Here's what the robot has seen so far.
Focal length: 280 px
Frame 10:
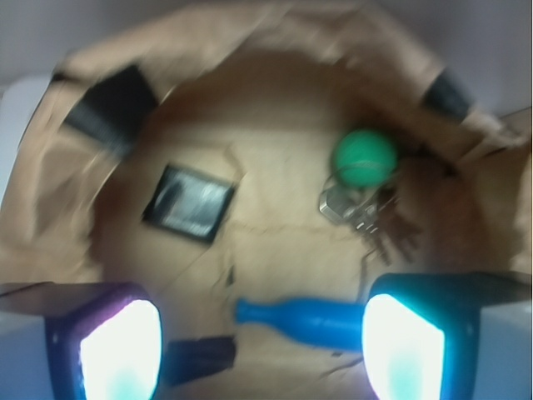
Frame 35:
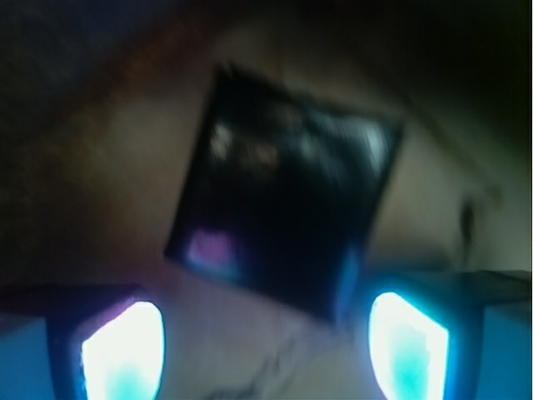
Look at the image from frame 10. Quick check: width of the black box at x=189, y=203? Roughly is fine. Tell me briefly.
The real width of the black box at x=189, y=203 is roughly 5 centimeters.

